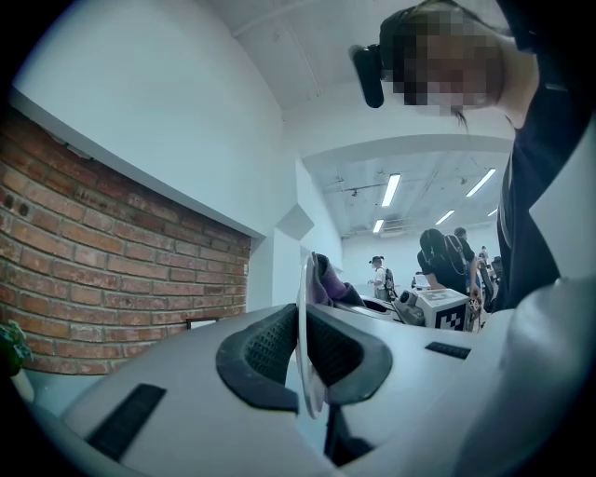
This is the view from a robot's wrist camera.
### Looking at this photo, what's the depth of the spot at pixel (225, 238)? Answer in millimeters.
751

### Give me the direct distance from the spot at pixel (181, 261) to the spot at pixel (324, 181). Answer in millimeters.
2873

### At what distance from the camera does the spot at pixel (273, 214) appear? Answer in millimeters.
931

